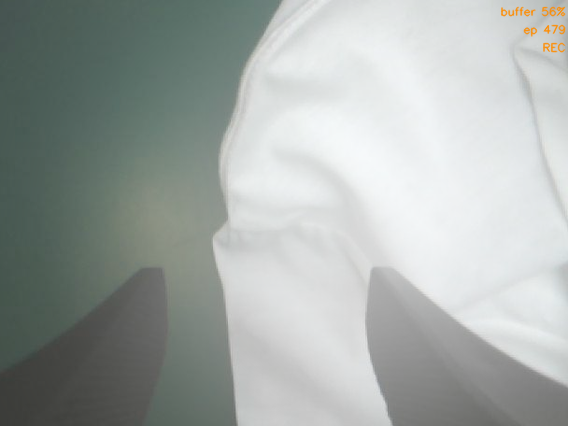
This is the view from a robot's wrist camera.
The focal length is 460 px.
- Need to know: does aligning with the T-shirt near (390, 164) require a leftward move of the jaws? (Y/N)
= N
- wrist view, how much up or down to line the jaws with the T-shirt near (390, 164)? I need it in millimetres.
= up by 20
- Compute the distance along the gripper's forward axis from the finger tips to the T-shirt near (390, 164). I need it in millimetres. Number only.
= 50
